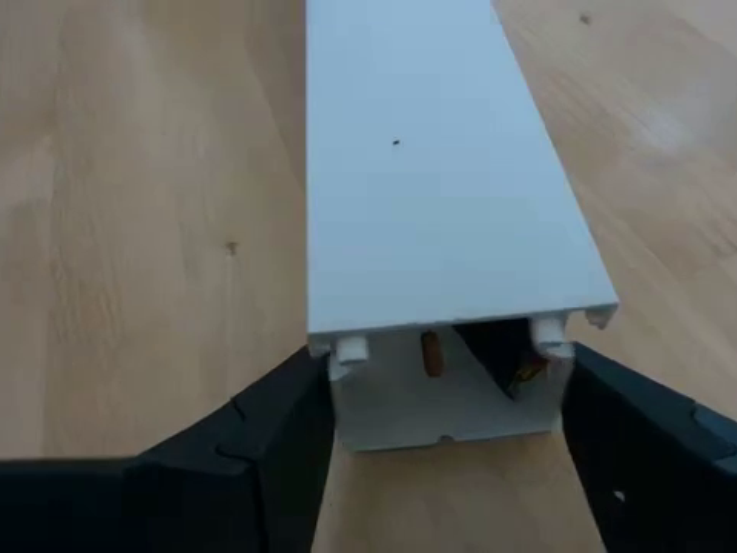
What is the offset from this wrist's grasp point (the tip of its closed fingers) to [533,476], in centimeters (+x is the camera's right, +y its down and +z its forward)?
(2.2, 2.9, 0.8)

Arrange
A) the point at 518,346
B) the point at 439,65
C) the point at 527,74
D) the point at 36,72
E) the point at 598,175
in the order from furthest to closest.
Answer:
1. the point at 36,72
2. the point at 527,74
3. the point at 598,175
4. the point at 439,65
5. the point at 518,346

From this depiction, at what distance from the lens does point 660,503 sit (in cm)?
6.5

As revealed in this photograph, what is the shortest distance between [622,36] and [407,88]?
14.2 centimetres

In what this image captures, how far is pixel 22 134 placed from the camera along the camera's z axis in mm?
230

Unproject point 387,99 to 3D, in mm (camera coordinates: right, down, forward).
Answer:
(5, -45, 126)

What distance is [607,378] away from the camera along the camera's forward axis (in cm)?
8.0

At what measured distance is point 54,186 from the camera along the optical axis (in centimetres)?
20.5

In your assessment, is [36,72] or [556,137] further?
[36,72]

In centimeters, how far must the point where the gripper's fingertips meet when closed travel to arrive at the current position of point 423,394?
1.9

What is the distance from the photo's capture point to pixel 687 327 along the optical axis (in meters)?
0.131

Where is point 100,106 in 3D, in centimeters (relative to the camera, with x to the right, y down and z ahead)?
(-12.2, -7.7, 23.3)

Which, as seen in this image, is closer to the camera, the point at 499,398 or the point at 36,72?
the point at 499,398

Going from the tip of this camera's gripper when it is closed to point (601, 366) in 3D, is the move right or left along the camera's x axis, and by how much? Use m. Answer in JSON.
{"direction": "right", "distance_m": 0.024}

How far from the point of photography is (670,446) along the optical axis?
0.062 m

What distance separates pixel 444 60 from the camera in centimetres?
13.4

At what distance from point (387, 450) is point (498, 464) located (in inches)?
1.08

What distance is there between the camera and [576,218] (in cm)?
9.9

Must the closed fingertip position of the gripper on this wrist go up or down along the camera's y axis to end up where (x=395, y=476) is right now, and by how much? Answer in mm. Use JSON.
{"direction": "down", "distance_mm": 30}

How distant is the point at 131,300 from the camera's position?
165 millimetres

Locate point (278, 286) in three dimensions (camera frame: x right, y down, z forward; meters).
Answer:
(-0.028, 0.003, 0.159)

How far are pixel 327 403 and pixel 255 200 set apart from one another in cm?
10.9

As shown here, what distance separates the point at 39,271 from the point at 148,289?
45 millimetres

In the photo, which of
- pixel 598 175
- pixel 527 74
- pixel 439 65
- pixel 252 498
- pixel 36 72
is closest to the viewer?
pixel 252 498

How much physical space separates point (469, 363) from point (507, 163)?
49mm

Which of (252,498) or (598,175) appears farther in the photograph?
(598,175)

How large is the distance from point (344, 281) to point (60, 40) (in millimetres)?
275
